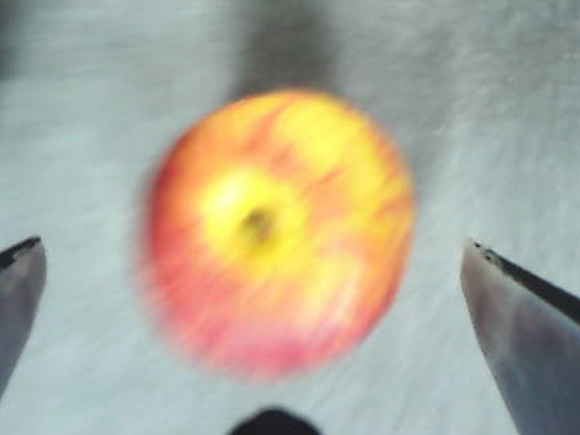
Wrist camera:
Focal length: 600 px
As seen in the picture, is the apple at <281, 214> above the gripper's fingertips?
yes
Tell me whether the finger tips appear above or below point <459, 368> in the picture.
above
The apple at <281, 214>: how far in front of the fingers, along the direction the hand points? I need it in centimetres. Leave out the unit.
2.3
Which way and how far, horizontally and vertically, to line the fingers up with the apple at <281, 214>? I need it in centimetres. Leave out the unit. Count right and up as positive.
[+0.2, +0.3]
